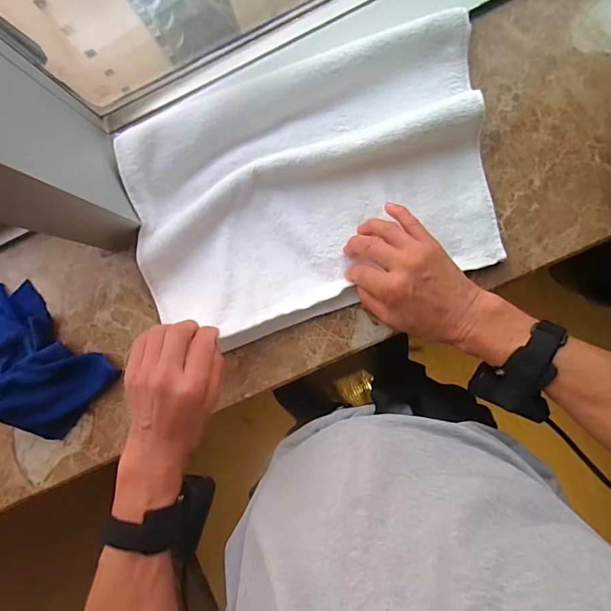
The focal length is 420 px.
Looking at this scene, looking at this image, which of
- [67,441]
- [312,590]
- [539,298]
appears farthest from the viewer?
[539,298]

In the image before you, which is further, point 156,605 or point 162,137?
point 162,137

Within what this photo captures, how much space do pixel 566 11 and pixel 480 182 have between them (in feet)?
0.655

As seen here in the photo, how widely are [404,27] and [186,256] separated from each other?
12.96 inches

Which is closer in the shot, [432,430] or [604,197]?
[432,430]

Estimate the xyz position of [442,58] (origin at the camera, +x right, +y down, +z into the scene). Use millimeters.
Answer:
(146, -262, 445)

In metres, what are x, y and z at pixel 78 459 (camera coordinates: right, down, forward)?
(-0.260, 0.176, 0.483)

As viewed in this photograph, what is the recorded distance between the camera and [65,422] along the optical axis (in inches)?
18.84

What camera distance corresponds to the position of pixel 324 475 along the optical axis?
0.356 meters

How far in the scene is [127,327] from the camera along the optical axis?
48.6 centimetres

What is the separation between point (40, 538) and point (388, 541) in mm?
787

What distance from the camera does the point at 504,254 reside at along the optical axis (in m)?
0.437

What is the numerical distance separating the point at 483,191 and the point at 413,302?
16.1 cm

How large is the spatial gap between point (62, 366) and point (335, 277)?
1.025ft

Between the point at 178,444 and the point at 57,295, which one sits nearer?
the point at 178,444

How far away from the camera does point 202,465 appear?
4.182 ft

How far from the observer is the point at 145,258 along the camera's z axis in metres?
0.455

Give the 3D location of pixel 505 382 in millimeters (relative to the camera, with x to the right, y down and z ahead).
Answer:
(178, 68, 375)

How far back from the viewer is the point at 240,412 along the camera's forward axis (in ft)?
4.273

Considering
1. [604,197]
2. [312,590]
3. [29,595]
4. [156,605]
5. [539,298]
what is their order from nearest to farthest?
[312,590]
[156,605]
[604,197]
[29,595]
[539,298]

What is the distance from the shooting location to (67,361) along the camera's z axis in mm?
464

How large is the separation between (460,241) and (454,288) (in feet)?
0.287

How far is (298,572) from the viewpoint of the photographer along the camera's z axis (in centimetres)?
26.0
